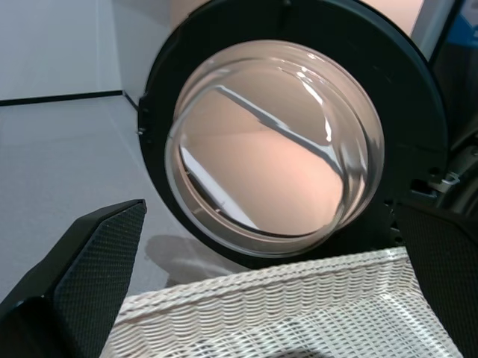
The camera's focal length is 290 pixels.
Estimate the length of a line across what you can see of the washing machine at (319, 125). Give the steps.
Physical size ≈ 41.3 cm
Edges: (140, 142), (447, 114)
Size in pixels = √((447 - 140)² + (142 - 114)²) = 308 px
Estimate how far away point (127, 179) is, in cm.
106.2
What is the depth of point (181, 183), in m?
0.403
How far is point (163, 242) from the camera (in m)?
0.828
